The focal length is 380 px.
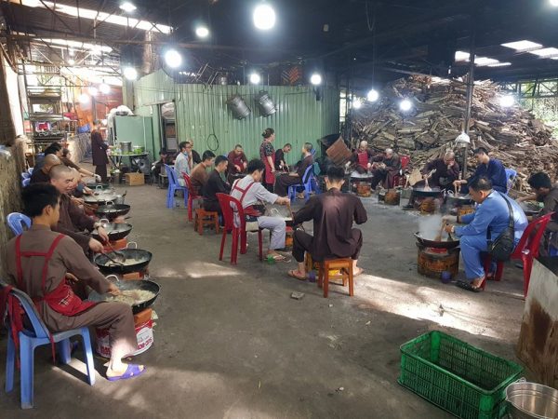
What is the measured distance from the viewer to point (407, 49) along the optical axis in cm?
1245

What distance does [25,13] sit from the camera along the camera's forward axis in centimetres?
1180

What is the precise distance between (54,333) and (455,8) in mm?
9154

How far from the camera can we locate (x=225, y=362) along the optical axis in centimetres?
352

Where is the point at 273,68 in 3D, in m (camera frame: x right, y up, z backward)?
(-0.19, 5.35, -14.58)

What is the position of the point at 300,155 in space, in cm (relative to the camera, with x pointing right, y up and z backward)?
(79, 197, -1392)

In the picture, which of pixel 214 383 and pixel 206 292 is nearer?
pixel 214 383

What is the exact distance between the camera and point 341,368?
345 centimetres

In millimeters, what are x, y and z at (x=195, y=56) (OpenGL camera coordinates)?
(-2999, 5511, -13820)

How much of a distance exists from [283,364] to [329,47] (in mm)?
11383

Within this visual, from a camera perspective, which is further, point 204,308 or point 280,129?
point 280,129

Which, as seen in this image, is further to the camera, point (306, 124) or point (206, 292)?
point (306, 124)

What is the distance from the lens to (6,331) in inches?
155

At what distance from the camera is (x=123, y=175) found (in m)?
14.2

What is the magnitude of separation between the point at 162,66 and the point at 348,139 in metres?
7.34

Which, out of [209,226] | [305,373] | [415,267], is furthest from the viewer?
[209,226]

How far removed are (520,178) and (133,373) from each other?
1207 centimetres

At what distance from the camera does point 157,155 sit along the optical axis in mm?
15047

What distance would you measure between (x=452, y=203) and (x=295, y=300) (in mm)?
5038

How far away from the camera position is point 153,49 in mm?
15141

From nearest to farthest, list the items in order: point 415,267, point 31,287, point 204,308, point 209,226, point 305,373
point 31,287
point 305,373
point 204,308
point 415,267
point 209,226

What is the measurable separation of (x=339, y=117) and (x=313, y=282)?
34.5 ft

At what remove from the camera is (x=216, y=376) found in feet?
10.9
